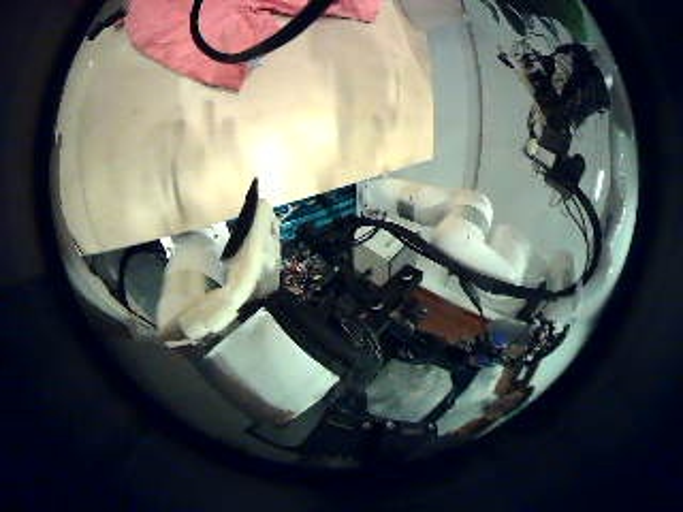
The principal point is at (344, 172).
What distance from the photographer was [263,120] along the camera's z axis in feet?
0.751

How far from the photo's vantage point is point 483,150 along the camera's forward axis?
2.535 feet

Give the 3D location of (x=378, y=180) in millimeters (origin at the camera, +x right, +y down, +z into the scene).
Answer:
(94, 20, 431)

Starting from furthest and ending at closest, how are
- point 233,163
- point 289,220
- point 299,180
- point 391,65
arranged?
point 391,65 → point 289,220 → point 299,180 → point 233,163

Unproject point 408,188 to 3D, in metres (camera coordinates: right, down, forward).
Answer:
(0.153, 0.038, 0.366)

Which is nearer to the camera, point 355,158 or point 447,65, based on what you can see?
point 355,158

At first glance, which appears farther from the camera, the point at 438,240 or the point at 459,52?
the point at 459,52

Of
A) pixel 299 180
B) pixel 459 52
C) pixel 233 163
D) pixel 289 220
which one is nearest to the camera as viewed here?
pixel 233 163

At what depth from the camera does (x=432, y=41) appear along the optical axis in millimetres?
799

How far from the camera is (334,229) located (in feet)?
1.407

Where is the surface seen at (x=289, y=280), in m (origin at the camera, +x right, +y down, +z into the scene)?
(-0.163, 0.321, 0.410)

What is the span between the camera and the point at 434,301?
1.003 m

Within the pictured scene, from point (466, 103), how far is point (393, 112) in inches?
29.74

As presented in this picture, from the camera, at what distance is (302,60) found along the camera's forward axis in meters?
0.245

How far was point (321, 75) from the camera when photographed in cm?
27.5

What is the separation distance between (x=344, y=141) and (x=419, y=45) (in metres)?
0.530

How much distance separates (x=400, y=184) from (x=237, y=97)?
0.381 m

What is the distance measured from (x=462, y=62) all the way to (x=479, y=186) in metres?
0.789

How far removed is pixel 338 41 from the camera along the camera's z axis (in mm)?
280

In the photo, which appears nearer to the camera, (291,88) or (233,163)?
(233,163)

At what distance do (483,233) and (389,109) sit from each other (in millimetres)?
365

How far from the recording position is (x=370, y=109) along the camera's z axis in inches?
14.59

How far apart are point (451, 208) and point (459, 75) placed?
3.195 feet
